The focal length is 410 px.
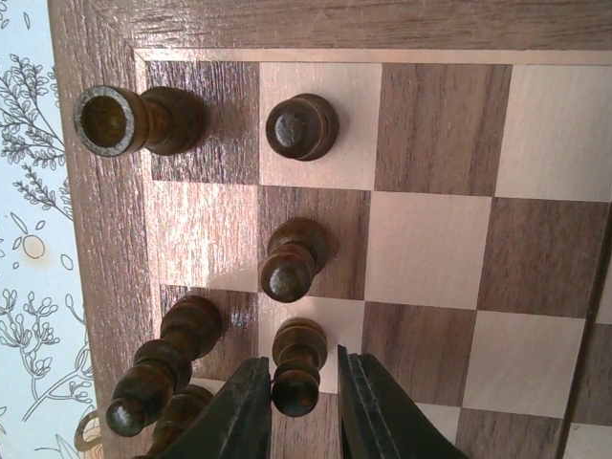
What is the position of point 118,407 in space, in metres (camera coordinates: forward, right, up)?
(0.083, -0.038, -0.036)

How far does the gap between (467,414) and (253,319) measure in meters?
0.067

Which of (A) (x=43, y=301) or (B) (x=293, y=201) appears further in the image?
(A) (x=43, y=301)

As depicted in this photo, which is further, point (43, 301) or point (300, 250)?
point (43, 301)

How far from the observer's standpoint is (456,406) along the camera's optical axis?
0.385ft

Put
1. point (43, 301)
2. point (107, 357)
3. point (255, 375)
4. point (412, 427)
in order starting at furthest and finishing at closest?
point (43, 301) > point (107, 357) > point (255, 375) > point (412, 427)

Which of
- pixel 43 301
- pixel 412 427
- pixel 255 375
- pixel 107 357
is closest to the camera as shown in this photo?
pixel 412 427

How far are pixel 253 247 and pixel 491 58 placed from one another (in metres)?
0.075

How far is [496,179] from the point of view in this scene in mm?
101

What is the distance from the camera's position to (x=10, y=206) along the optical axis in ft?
0.486

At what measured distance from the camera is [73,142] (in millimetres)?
114

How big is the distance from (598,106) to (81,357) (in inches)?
7.37

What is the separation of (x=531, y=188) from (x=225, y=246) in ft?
0.264

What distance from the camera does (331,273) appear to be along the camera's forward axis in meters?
0.113

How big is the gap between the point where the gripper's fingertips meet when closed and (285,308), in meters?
0.026

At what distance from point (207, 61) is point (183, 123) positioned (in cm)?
1.8

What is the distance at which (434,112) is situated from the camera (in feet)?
0.324

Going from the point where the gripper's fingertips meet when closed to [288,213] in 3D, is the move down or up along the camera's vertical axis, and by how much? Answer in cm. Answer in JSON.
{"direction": "up", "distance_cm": 3.9}

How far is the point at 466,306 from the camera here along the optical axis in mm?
110

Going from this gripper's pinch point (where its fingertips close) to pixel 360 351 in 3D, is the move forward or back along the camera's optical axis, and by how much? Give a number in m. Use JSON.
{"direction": "forward", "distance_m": 0.022}

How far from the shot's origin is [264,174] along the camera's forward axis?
108 mm

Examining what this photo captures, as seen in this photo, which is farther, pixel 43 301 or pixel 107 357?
pixel 43 301

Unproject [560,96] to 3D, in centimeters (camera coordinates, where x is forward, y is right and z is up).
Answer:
(9.4, 5.9, 3.1)

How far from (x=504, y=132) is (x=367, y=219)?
0.039 meters

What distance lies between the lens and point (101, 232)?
11.9 cm

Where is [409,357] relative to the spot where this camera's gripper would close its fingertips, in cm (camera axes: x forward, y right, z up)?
(2.1, 2.8, -0.1)

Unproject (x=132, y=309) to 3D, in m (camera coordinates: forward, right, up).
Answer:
(0.125, -0.053, -0.024)
